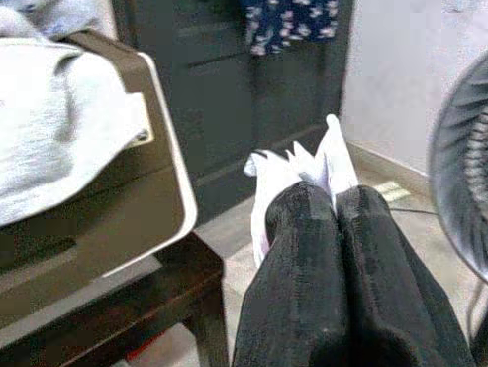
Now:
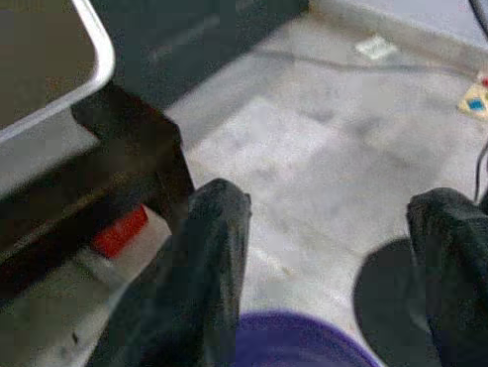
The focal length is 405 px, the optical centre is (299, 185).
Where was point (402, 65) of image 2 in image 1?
[412, 210]
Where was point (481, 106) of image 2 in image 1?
hidden
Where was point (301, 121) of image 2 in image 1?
hidden
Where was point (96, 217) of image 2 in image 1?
[150, 329]
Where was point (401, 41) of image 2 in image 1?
[413, 188]
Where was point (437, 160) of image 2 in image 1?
hidden
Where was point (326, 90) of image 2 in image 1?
hidden
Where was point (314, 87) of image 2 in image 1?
hidden
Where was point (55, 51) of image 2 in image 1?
[161, 215]
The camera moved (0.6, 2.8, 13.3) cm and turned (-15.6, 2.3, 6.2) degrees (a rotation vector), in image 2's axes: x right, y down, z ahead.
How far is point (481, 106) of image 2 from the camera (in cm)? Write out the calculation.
In image 1: hidden, so can't triangulate
Depth by eye ≈ 107.9 cm
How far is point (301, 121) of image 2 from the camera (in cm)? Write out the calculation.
In image 1: hidden, so can't triangulate
Depth by eye ≈ 104.9 cm
